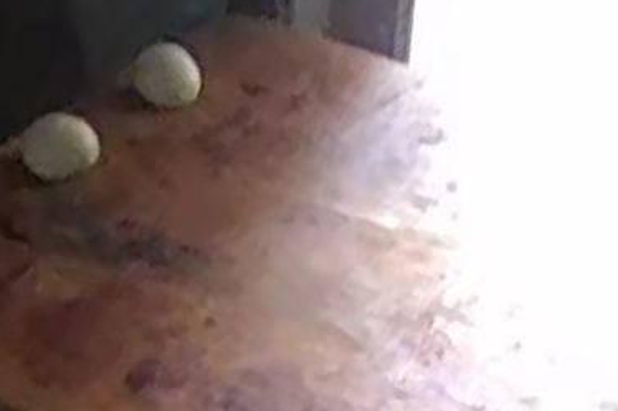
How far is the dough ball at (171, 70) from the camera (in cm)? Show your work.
Opposite edges: (131, 74), (201, 74)
Physical size ~ 4.5 cm
Apparent size = 201 - 131 = 70 px
Focal length ~ 1280 px
Distance from the camera = focal length * physical size / apparent size = 1280 * 4.5 / 70 = 82.3 cm
